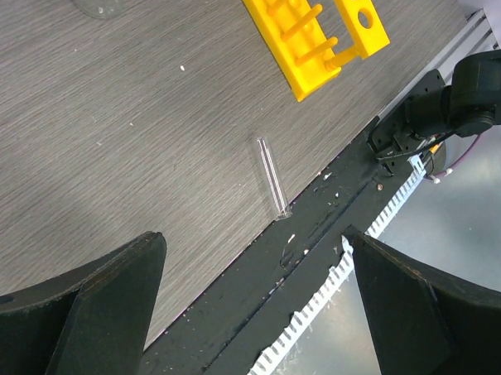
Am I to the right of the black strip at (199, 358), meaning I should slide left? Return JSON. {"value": true}
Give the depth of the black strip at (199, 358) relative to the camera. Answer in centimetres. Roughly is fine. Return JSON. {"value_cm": 33}
